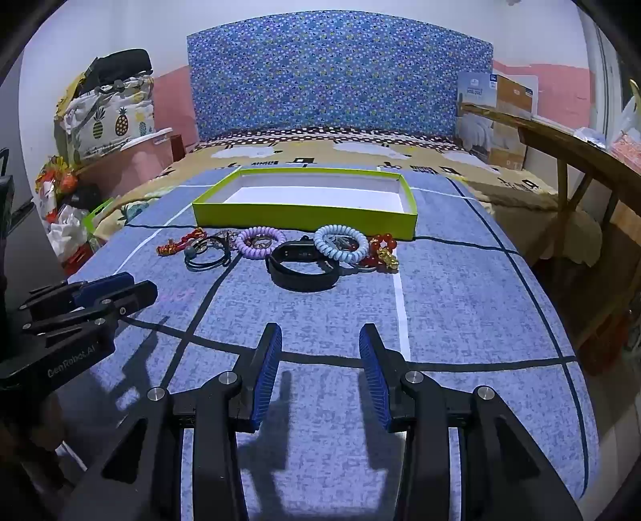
depth at the point at (258, 408)	0.070 meters
range to the point at (286, 173)	0.393 meters
the point at (401, 71) depth	1.048 meters
the point at (449, 272) camera distance	0.220 meters
measured depth of the point at (434, 356)	0.150 meters
line length the point at (434, 356) to the point at (258, 408)	0.129 meters
